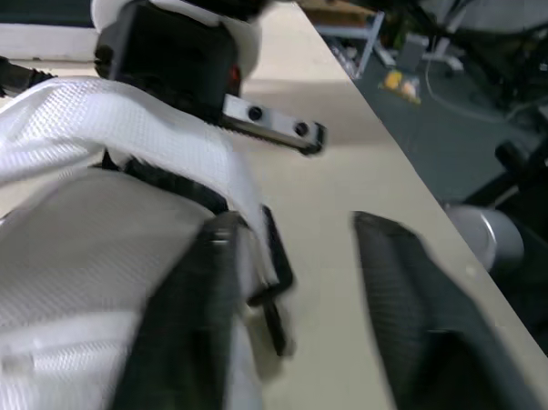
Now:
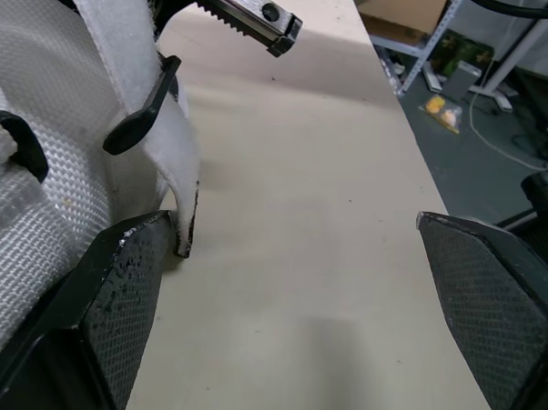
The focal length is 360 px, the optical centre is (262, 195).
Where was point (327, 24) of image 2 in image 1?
[304, 66]
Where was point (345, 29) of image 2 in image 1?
[323, 70]
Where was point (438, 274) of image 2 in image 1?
on the gripper
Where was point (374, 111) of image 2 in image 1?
[371, 149]
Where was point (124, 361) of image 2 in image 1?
on the gripper
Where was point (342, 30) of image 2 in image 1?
[321, 72]
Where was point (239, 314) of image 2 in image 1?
[324, 376]
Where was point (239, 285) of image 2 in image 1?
[316, 350]
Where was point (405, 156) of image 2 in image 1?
[410, 188]
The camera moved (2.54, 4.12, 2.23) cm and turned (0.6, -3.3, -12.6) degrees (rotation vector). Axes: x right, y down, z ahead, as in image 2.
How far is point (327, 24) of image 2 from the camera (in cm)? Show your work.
Match in image 1: (304, 66)
Lens distortion: small
Corrected for the turn = (304, 66) rotated by (-0.6, 3.3, 12.6) degrees = (352, 83)
Disparity in y = 83 − 24 = 59 px
Pixels from centre = 83 − 195 = -112 px
Depth = (focal length × move down − pixels from centre × move ahead) ÷ disparity = (360 × 4.12 − (-112) × 2.23) ÷ 59 = (1483.2 − (-249.76)) ÷ 59 = 1732.96 ÷ 59 = 29.4 cm
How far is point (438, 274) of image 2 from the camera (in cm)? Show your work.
Match in image 1: it moves with the camera, so can't triangulate
Depth by eye ≈ 9.2 cm
